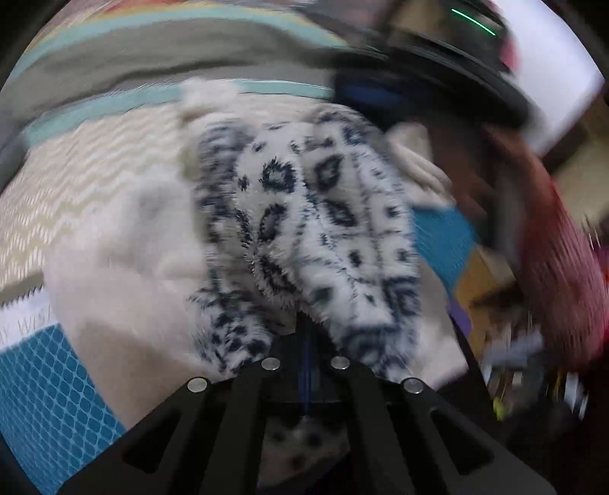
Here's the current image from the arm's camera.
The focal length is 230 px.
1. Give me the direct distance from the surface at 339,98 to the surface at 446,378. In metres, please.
about 0.537 m
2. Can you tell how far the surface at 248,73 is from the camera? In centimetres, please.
about 40.3 cm
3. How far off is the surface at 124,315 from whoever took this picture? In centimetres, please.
about 12.3 cm
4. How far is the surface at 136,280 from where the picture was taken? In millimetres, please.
about 141 mm
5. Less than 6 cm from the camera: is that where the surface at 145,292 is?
nope
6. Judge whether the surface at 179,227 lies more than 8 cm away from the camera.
yep
